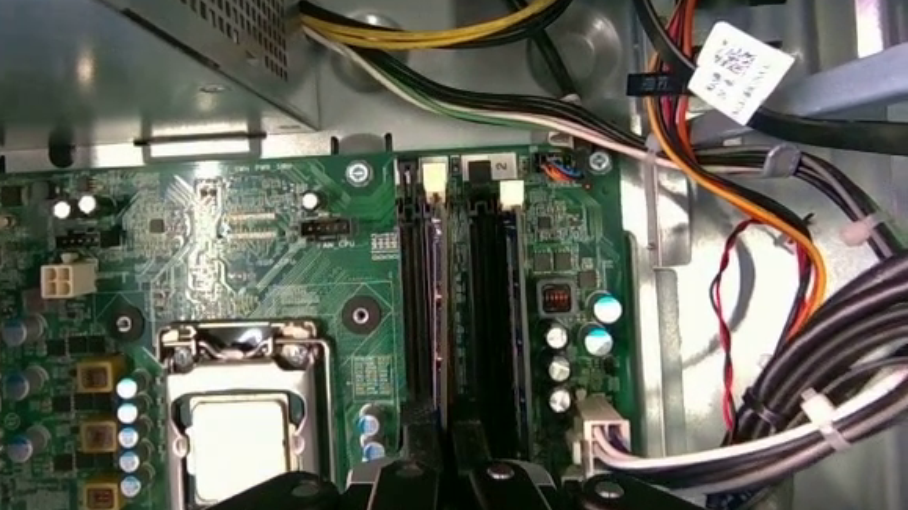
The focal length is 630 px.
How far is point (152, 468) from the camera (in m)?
0.189
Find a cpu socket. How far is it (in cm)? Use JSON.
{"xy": [246, 383], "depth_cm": 18.5}
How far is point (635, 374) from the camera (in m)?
0.188
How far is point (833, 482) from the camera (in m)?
0.195
